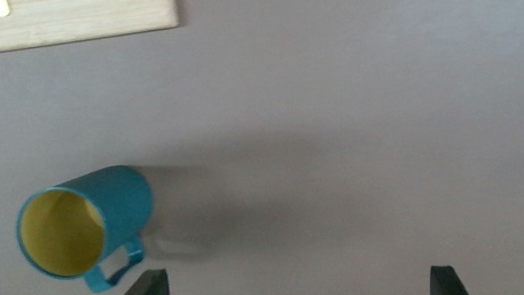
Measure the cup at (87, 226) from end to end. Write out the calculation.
Real size ≈ 10.2 cm
Opposite edges: (72, 180), (109, 288)
Apparent size = √((109 - 72)² + (288 - 180)²) = 114 px
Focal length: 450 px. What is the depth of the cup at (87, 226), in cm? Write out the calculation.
Depth = focal length · real size / apparent size = 450 · 10.2 / 114 = 40.3 cm
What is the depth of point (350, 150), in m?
0.451
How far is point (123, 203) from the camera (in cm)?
40.9
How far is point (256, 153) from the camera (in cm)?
45.6
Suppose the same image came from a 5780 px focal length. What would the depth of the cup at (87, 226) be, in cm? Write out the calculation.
Depth = focal length · real size / apparent size = 5780 · 10.2 / 114 = 517.2 cm
